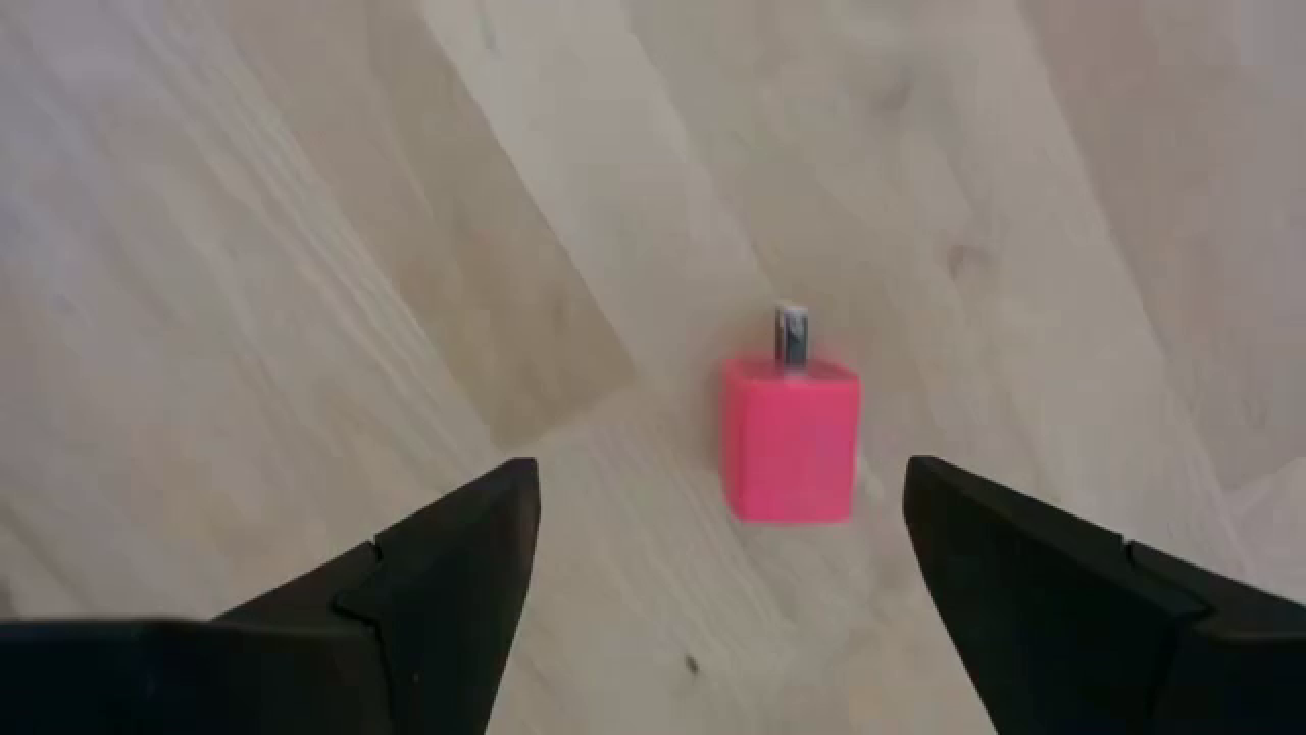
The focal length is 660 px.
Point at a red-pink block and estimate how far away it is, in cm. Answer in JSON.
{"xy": [790, 409], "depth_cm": 16.4}
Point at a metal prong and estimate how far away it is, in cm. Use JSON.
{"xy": [790, 315], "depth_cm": 18.0}
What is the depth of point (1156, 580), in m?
0.063
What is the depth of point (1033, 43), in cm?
18.2
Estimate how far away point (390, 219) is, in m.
0.189
